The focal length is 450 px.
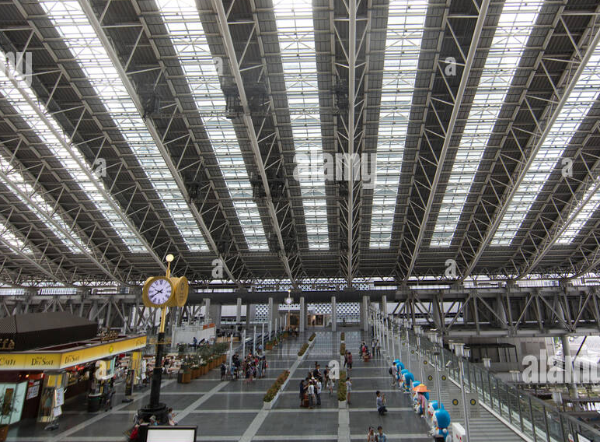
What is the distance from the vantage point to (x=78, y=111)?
94.0 ft

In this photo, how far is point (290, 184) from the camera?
35019 millimetres

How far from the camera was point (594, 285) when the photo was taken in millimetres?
48311

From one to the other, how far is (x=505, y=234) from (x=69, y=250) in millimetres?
42899

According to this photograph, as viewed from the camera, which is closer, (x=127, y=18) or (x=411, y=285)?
(x=127, y=18)

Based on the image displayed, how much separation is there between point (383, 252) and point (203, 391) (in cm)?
2575

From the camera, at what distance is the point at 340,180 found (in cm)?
3094

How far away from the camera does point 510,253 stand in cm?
4367

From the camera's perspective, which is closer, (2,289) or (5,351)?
(5,351)

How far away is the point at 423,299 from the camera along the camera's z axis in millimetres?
51739

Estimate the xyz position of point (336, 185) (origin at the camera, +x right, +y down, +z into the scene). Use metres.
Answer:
(2.71, -2.52, 31.58)

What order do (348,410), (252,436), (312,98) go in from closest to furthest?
(252,436)
(348,410)
(312,98)

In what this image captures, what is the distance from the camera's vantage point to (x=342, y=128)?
90.2 feet

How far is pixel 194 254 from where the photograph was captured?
49440 millimetres

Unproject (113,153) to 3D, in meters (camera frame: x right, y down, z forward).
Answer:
(-12.84, -4.75, 32.51)

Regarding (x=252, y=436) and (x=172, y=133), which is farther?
(x=172, y=133)

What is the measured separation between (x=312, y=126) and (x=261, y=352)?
66.8 ft

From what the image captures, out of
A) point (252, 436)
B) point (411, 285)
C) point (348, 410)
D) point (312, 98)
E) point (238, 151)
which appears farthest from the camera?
point (411, 285)

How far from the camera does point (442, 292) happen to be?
50.7m

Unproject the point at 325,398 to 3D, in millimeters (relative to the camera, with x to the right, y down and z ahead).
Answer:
(1445, 9346, 24266)

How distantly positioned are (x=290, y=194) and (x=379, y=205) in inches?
302

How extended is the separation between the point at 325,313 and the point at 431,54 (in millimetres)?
52200

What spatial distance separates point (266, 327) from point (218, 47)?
4206 cm
